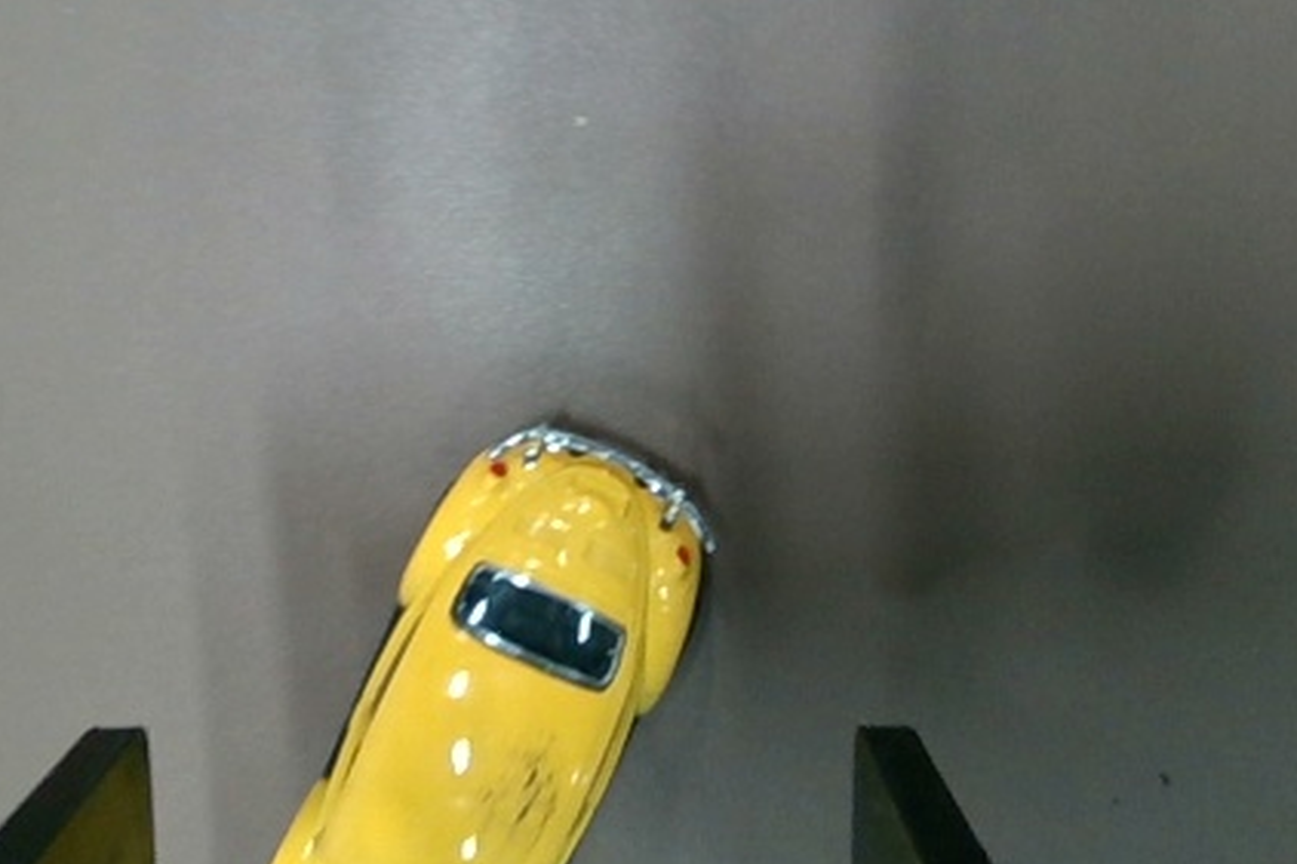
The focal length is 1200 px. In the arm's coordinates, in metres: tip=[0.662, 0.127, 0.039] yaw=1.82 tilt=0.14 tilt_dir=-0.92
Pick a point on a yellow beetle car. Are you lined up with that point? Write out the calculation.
Yellow beetle car: at (554, 570)
Where the gripper would land: (510, 737)
Offset right in the image ≈ 0.005 m
Offset up in the image ≈ 0.020 m
Image right, in the arm's axes = (cos(yaw), sin(yaw)) = (cos(1.82), sin(1.82)) = (-0.247, 0.969)
Image up, in the arm's axes = (-sin(yaw), cos(yaw)) = (-0.969, -0.247)
Move = offset right · image right + offset up · image up = 0.005 · (-0.247, 0.969) + 0.020 · (-0.969, -0.247) = (-0.021, 0.000) m
Goal = tip + move = (0.662, 0.127) + (-0.021, 0.000) = (0.641, 0.127) m
Distance to move = √((-0.021)² + 0.000²) = 0.021 m
Lined up (within 0.02 m)? 0.021 ≥ 0.02, so no
